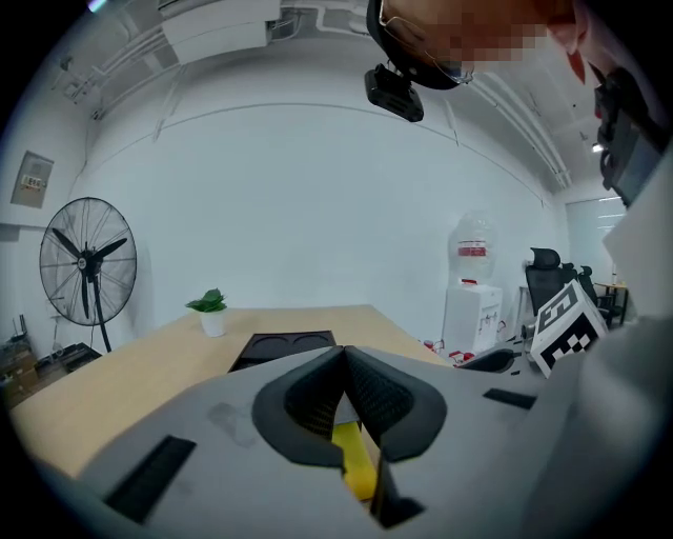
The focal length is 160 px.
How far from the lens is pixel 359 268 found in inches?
34.41

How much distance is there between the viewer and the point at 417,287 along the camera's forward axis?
0.950m

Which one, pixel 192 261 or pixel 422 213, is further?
pixel 422 213

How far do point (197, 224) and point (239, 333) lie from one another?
682mm

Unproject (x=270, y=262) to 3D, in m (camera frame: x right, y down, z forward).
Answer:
(-0.356, -0.033, 0.787)

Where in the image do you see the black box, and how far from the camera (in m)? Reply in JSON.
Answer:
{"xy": [282, 342], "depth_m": 0.316}

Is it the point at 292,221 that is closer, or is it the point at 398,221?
the point at 292,221

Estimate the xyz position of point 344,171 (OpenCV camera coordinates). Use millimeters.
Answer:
(29, -567, 833)

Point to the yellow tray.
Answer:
(358, 464)

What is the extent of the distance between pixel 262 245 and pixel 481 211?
52.94 inches

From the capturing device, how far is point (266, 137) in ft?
2.417

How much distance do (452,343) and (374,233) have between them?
3.040ft

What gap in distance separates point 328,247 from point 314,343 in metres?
0.584

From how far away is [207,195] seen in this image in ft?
2.282

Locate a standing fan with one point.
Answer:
[89, 264]

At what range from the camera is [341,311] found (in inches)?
30.60

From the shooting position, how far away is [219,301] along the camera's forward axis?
1.483ft

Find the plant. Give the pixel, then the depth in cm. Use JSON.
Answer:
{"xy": [211, 308], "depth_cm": 41.5}

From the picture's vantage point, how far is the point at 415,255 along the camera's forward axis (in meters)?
0.937

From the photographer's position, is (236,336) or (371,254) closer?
(236,336)

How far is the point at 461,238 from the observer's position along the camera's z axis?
2.910 feet
